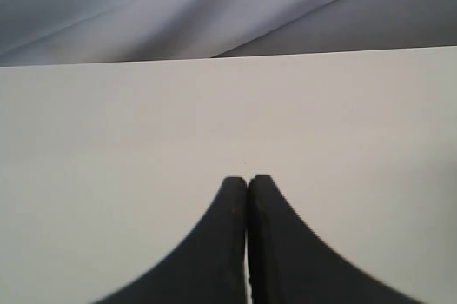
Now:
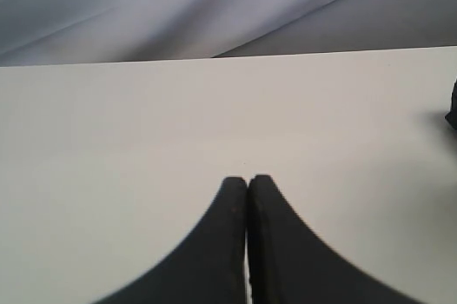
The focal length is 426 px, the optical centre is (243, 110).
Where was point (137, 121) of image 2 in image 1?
[137, 120]
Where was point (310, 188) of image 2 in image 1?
[311, 188]
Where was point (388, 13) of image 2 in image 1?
[388, 13]
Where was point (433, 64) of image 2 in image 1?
[433, 64]
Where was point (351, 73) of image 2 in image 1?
[351, 72]
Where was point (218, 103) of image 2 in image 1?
[218, 103]
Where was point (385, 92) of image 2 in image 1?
[385, 92]
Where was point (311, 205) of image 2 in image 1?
[312, 205]
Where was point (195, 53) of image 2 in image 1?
[194, 53]
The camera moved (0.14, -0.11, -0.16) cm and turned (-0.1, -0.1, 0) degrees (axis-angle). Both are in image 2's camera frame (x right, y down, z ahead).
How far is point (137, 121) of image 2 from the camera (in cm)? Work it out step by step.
Match in image 1: (137, 120)
Lens distortion: small
Corrected for the turn = (137, 120) rotated by (0.1, 0.1, 0) degrees = (138, 119)
Disparity in y = 119 − 121 = -2 px, too small to triangulate
Depth by eye ≈ 52.8 cm
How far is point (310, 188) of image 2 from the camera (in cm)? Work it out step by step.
Match in image 1: (311, 188)
Lens distortion: small
Corrected for the turn = (311, 188) rotated by (0.1, 0.1, 0) degrees = (312, 187)
Disparity in x = 312 − 310 = 2 px, too small to triangulate
Depth by eye ≈ 40.8 cm
